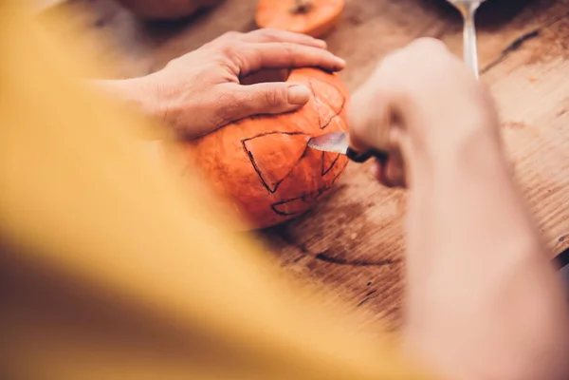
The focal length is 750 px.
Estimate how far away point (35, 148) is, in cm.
38.9
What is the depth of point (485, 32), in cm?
74.4
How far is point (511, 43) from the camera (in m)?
0.726
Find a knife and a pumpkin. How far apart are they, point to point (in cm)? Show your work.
Knife: pixel (343, 147), depth ≈ 57.8 cm
Pumpkin: pixel (276, 156), depth ≈ 60.8 cm
Gap across the image ≈ 5.3 cm
Depth gap = 60.8 - 57.8 = 3.0 cm
Straight-line distance = sqrt(gap across the image^2 + depth gap^2) = sqrt(5.3^2 + 3.0^2) = 6.1 cm
